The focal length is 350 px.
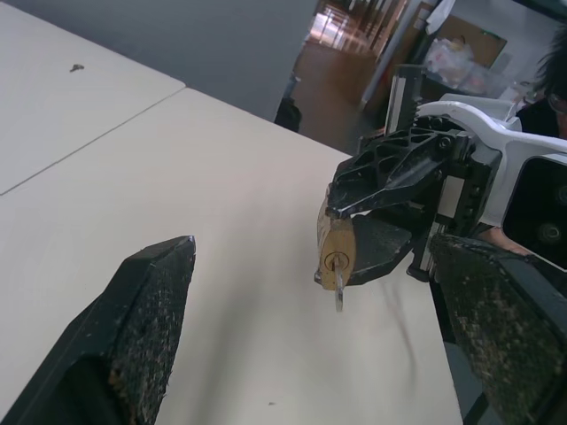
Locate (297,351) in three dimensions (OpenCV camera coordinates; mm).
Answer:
(9, 96, 243)

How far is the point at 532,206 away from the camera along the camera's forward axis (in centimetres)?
14.1

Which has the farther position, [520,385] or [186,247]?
[186,247]

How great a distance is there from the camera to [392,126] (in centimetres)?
15.7

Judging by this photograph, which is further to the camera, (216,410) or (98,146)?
(98,146)

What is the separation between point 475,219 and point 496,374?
8.8 centimetres

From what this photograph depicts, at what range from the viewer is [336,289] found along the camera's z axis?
0.115 metres

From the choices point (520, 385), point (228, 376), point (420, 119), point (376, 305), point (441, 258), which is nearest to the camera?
point (520, 385)

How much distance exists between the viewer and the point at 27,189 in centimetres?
26.9

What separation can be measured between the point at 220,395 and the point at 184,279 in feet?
0.457

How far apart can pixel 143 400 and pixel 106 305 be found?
0.065ft

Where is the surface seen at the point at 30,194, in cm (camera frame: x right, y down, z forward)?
(-19.5, -1.6, 26.6)

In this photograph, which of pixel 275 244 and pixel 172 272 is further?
pixel 275 244

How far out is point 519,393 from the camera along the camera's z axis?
0.213ft

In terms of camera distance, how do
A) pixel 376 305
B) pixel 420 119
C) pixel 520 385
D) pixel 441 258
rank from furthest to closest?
pixel 376 305 > pixel 420 119 > pixel 441 258 > pixel 520 385

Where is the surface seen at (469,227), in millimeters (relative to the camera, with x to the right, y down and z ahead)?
(79, 5, 148)

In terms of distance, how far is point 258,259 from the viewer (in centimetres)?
30.0

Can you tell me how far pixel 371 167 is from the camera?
4.51 inches

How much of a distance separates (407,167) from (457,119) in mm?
57

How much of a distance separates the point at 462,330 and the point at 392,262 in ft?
0.161

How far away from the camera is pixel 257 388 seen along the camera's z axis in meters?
0.212

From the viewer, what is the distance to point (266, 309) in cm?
26.2

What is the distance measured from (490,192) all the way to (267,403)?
168 millimetres
